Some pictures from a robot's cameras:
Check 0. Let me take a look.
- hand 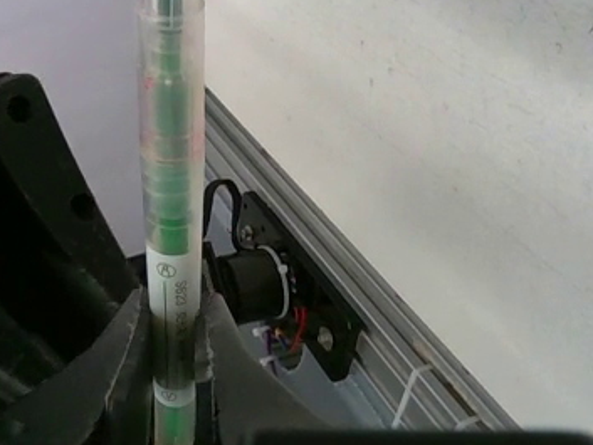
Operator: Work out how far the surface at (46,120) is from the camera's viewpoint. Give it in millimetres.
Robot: Around 181 millimeters
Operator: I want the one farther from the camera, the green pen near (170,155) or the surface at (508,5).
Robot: The surface at (508,5)
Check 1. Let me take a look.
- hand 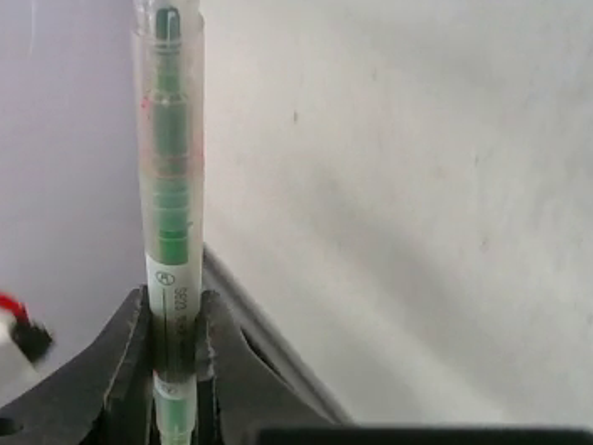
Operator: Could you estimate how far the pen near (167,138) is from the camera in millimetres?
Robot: Around 116 millimeters
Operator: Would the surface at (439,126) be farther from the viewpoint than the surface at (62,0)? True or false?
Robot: False
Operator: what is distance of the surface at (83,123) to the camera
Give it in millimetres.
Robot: Around 737 millimeters
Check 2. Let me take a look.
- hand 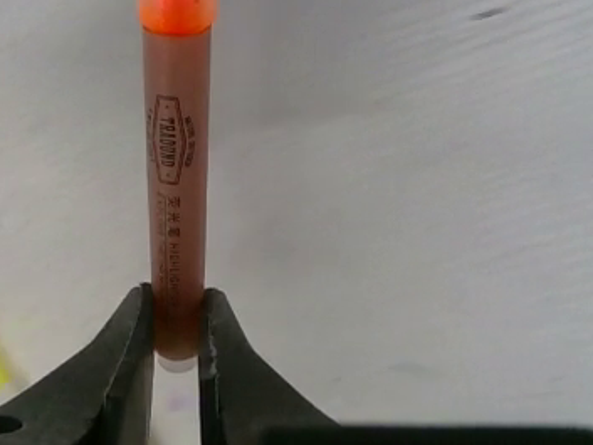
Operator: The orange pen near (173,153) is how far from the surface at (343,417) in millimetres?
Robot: Around 167 millimeters
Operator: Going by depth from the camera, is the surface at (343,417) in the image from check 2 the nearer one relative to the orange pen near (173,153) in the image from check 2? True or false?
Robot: False
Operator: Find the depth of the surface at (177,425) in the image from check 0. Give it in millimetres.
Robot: Around 157 millimeters
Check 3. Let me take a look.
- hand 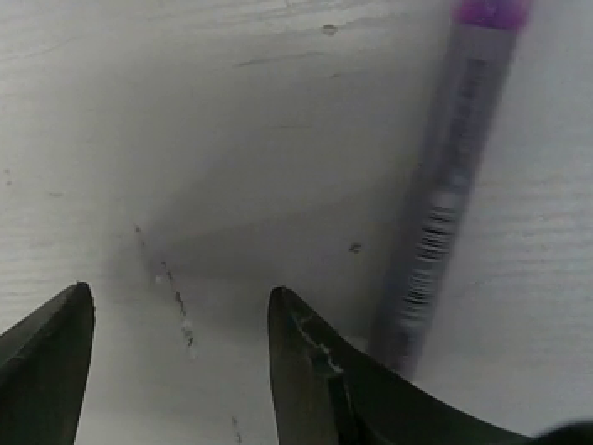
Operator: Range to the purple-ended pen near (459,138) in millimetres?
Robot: Around 127 millimeters
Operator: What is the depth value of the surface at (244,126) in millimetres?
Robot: Around 136 millimeters
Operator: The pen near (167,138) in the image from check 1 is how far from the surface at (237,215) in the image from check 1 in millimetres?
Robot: Around 527 millimeters
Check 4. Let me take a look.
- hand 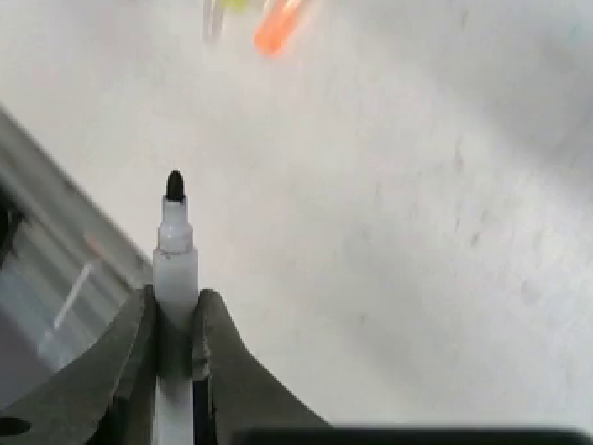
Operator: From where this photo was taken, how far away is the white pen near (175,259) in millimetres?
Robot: Around 127 millimeters
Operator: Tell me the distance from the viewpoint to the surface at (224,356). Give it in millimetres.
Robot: Around 102 millimeters
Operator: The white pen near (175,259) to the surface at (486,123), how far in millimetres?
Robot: Around 186 millimeters
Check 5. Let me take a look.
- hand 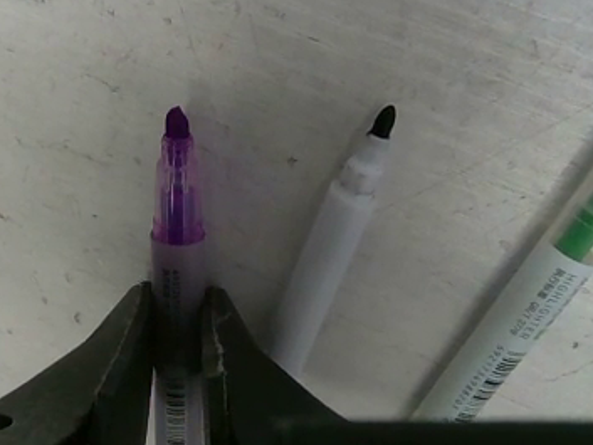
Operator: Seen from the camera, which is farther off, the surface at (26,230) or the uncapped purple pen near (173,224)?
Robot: The surface at (26,230)
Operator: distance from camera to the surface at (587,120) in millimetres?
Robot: Around 115 millimeters
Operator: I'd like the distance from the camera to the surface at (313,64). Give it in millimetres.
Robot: Around 119 millimeters
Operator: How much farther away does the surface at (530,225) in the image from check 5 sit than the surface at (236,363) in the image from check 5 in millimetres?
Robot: Around 26 millimeters
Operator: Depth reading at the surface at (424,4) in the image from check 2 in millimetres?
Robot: Around 164 millimeters
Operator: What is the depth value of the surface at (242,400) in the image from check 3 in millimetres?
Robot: Around 161 millimeters
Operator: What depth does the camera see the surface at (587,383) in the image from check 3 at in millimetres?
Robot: Around 142 millimeters
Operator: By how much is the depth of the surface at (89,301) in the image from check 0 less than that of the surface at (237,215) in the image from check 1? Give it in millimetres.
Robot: 464 millimeters
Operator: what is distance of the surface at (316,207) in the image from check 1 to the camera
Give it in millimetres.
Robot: Around 505 millimeters
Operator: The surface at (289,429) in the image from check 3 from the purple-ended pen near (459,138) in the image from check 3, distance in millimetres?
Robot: Around 62 millimeters
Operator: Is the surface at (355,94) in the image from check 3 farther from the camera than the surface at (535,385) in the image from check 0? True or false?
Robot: False
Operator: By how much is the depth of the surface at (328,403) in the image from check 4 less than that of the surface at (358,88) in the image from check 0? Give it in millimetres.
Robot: 117 millimeters
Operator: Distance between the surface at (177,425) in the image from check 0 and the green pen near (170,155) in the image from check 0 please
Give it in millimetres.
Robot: Around 73 millimeters
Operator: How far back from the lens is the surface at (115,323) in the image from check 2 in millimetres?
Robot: Around 117 millimeters
